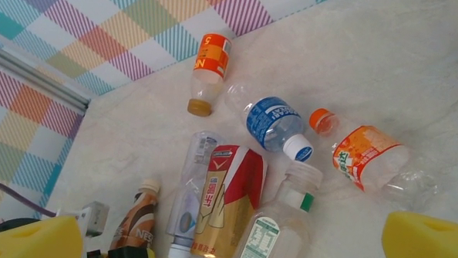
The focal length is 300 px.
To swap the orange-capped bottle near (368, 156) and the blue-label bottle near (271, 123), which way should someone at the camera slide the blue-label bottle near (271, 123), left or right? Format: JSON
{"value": "right"}
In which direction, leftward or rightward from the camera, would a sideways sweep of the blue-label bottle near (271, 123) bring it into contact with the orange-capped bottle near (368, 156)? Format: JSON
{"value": "rightward"}
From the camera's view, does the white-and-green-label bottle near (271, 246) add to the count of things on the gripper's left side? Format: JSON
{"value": "no"}
